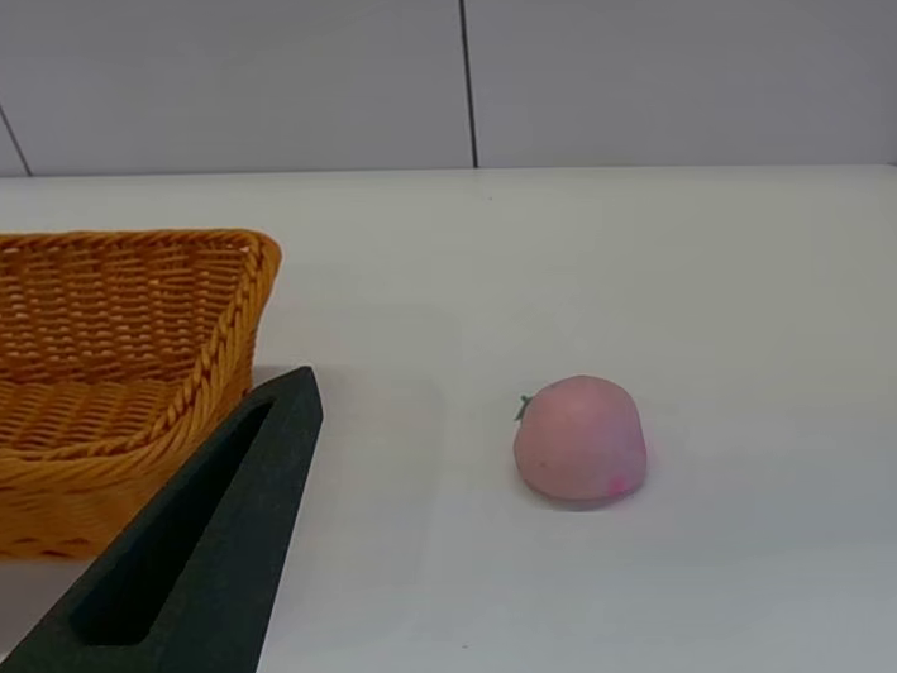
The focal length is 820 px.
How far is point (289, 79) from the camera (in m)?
0.639
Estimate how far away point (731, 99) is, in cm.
64.4
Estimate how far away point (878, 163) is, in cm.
66.6
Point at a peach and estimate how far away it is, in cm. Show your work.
Pixel: (578, 442)
Edge pixels: (515, 438), (643, 438)
Size in pixels = 643 − 515 = 128 px
Actual size ≈ 5.5 cm
Depth = focal length × actual size ÷ size in pixels = 820 × 5.5 ÷ 128 = 35.2 cm
